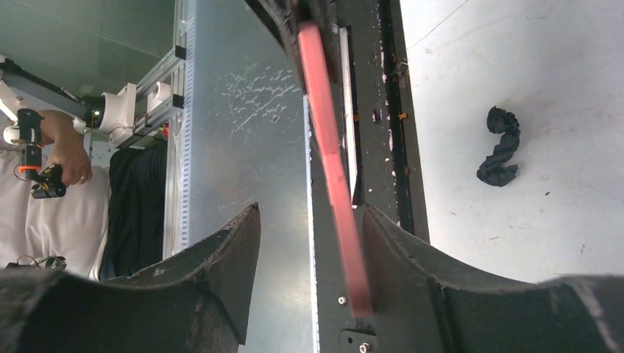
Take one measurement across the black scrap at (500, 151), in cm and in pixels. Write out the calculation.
Physical size ≈ 6.1 cm
Edges: (494, 186), (508, 112)
Size in pixels = √((508 − 494)² + (186 − 112)²) = 75 px
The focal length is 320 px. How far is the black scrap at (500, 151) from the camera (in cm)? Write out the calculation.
Distance from the camera = focal length × physical size ÷ size in pixels = 320 × 6.1 ÷ 75 = 26.0 cm
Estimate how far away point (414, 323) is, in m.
0.07
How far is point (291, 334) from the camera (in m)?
0.41
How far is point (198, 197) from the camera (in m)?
0.62
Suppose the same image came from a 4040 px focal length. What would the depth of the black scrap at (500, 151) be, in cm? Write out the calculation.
Distance from the camera = focal length × physical size ÷ size in pixels = 4040 × 6.1 ÷ 75 = 328.6 cm
